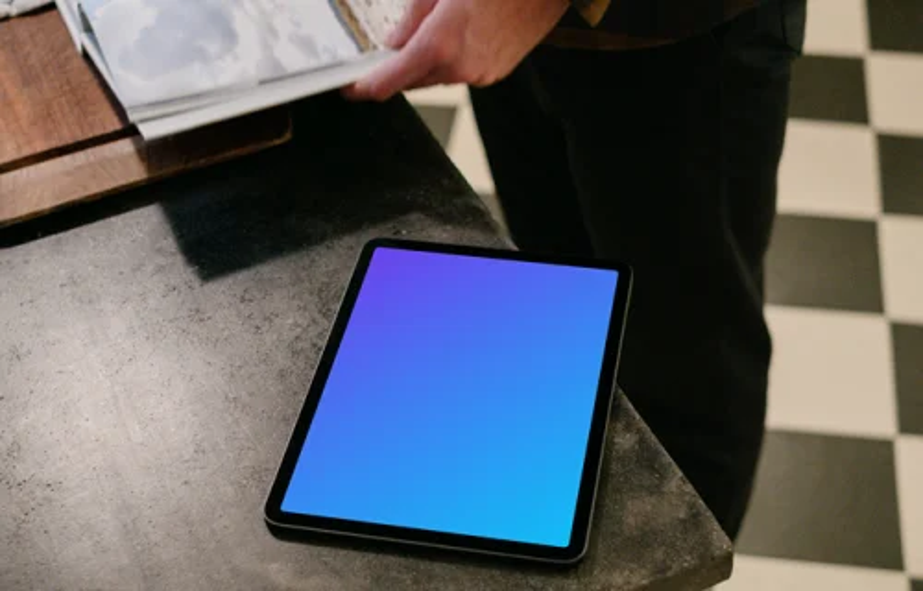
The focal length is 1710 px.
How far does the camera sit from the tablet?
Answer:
103.8 cm
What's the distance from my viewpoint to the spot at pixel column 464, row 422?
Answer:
102.7 cm
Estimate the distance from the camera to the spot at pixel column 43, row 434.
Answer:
106.4 cm
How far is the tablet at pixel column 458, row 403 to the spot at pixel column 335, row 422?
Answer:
7.6 cm
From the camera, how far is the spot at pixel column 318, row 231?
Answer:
116.5 cm
